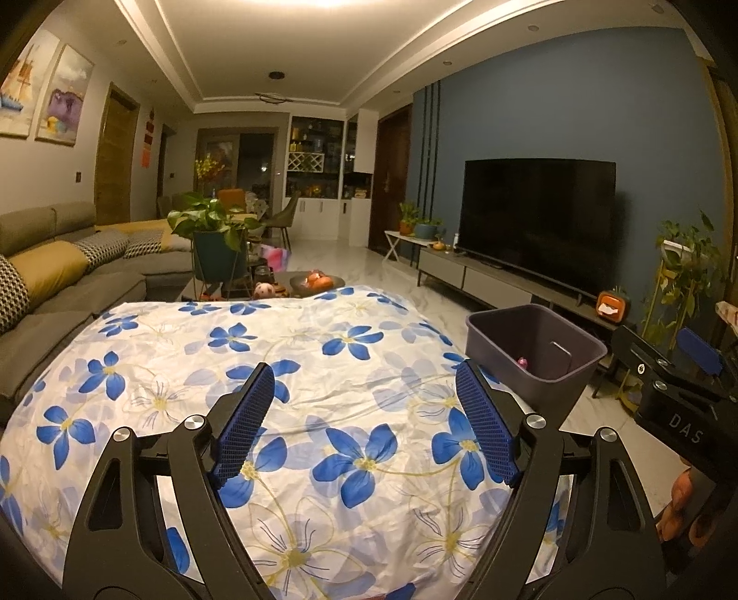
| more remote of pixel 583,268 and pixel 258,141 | Pixel 258,141. |
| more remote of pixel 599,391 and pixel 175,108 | Pixel 175,108. |
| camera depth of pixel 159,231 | 1.79 meters. |
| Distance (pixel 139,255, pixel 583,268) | 3.08 meters. |
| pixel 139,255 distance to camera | 1.61 meters. |
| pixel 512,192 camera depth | 1.84 meters. |
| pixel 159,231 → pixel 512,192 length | 2.80 meters. |
